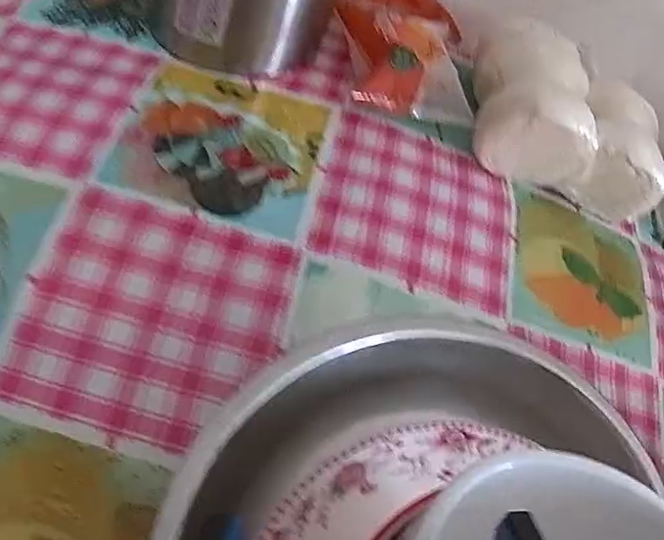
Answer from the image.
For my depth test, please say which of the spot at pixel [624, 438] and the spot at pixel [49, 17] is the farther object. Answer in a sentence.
Comparing the spot at pixel [49, 17] and the spot at pixel [624, 438], the more distant object is the spot at pixel [49, 17].
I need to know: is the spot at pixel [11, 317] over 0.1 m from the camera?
Yep
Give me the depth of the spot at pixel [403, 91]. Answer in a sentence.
Along the camera's viewing axis, the spot at pixel [403, 91] is 0.385 m out.
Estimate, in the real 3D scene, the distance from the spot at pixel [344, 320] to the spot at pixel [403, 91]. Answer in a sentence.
The 3D distance between the spot at pixel [344, 320] and the spot at pixel [403, 91] comes to 0.171 m.
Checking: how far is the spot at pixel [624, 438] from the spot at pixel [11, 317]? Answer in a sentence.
In the real scene, the spot at pixel [624, 438] and the spot at pixel [11, 317] are separated by 0.291 m, point to point.
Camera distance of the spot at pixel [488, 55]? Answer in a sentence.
The z-distance from the camera to the spot at pixel [488, 55] is 0.413 m.
